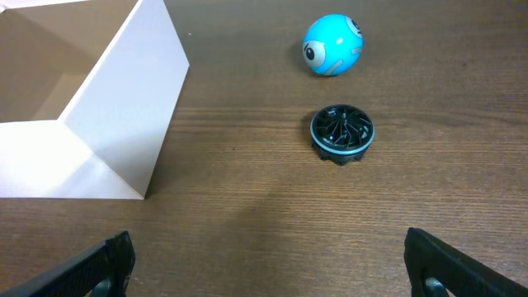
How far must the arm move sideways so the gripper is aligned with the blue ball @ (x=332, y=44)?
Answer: right: 6.7 centimetres
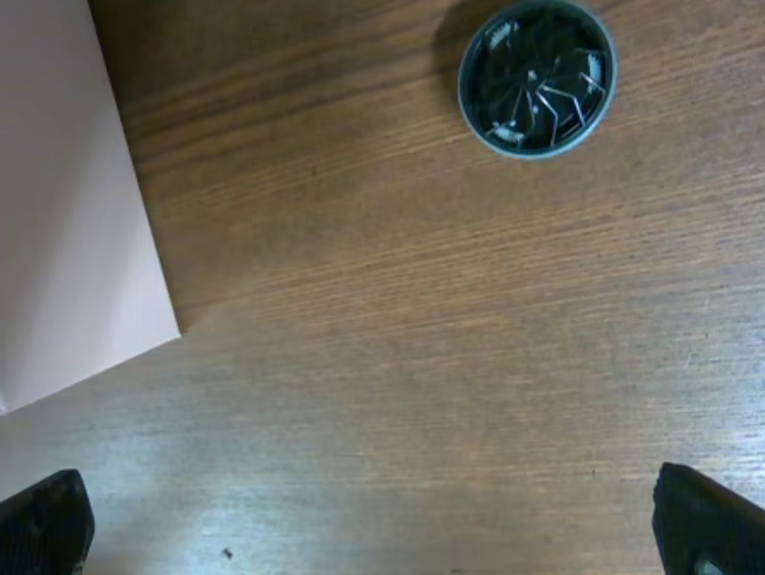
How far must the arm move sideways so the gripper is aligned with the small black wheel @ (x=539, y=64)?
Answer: right: 6.0 centimetres
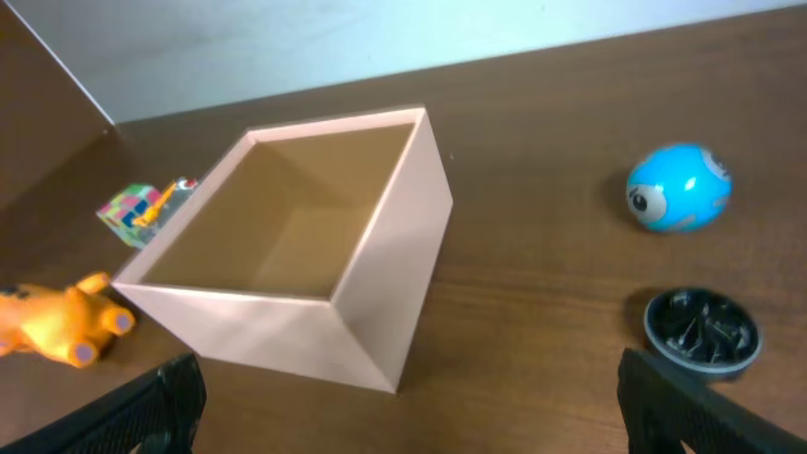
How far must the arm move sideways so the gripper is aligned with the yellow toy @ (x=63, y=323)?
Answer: left: 29.7 centimetres
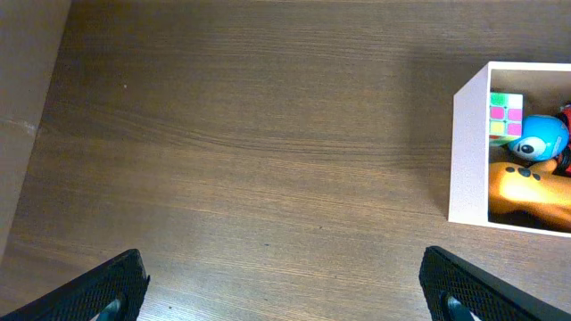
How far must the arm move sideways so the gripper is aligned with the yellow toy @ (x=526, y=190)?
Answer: right: 27.8 centimetres
